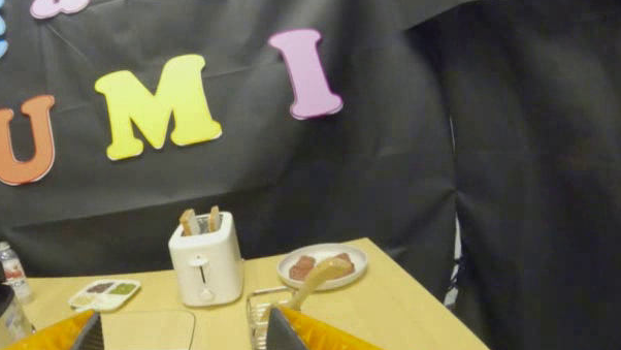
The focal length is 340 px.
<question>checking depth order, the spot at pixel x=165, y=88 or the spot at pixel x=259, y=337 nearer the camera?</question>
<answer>Closer: the spot at pixel x=259, y=337</answer>
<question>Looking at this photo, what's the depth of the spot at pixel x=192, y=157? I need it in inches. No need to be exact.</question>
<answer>36 inches.</answer>
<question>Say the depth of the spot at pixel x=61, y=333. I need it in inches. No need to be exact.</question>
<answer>3 inches from the camera.</answer>
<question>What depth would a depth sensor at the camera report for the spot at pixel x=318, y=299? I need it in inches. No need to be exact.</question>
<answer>Somewhere near 23 inches.</answer>
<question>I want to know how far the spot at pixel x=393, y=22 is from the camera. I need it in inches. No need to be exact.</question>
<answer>Around 40 inches.</answer>
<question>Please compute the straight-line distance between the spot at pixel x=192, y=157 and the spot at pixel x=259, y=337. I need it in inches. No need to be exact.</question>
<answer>Somewhere around 26 inches.</answer>
